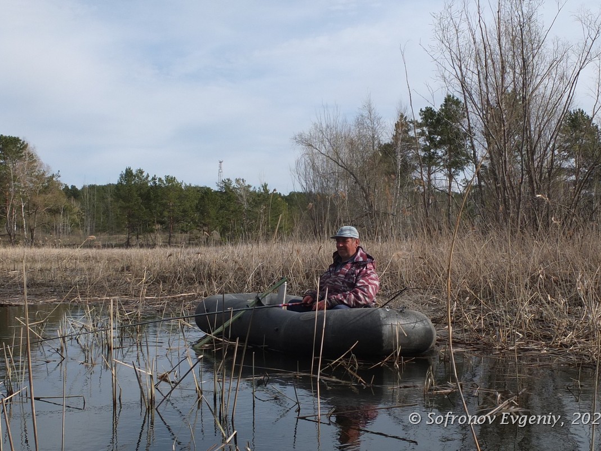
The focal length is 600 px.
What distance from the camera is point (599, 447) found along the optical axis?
11.1 ft

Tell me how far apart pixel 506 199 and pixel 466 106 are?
1.83 metres

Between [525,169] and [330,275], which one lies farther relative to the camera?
[525,169]

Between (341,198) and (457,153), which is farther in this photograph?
(457,153)

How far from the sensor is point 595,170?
448 inches

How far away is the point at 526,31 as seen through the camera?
35.0ft

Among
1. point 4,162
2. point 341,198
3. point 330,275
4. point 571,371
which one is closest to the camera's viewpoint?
point 571,371

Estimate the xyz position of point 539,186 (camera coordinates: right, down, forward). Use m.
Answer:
(4.28, -0.69, 10.67)

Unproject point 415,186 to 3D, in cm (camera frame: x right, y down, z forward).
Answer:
(198, -66, 1025)

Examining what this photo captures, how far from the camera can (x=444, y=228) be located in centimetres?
893

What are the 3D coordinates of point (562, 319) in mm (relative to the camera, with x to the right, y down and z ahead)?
(2629, 940, 5981)

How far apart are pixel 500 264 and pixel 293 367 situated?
11.0 ft

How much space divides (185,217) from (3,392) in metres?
36.0

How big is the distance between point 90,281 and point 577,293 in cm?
923

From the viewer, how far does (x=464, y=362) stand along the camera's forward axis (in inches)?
218

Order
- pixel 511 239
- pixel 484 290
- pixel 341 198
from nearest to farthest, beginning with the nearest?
pixel 484 290 → pixel 511 239 → pixel 341 198

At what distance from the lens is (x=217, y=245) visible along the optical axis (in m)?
12.6

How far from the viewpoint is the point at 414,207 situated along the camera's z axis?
10075mm

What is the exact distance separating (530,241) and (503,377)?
3.89 metres

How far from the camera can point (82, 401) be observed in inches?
176

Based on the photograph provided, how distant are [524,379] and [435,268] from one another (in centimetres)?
342

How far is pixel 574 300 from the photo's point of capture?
7.16 m

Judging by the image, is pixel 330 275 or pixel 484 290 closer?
pixel 330 275
